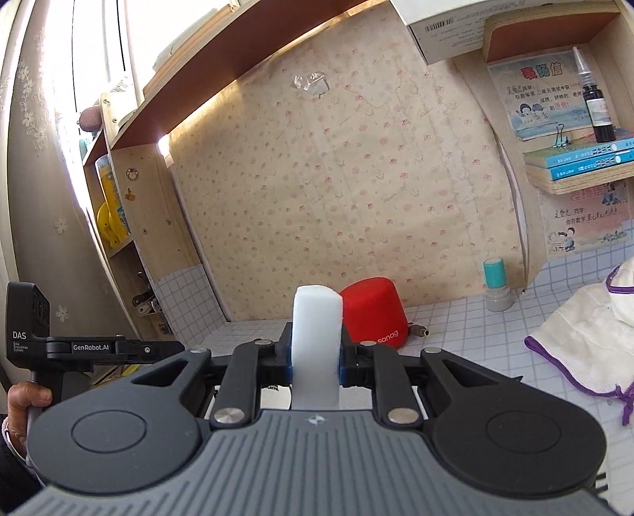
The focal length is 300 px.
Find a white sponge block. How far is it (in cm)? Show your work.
Location: (317, 307)
Endpoints: (291, 346), (339, 349)
Span in the image = √((339 − 291)² + (349 − 346)²) = 48 px
Actual span ≈ 1.6 cm
Depth = focal length × actual span / span in the image = 300 × 1.6 / 48 = 10.0 cm
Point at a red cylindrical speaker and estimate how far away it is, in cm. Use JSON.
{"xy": [373, 309], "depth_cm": 32.2}
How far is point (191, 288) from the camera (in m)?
0.596
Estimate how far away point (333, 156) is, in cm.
40.3
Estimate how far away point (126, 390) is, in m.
0.056
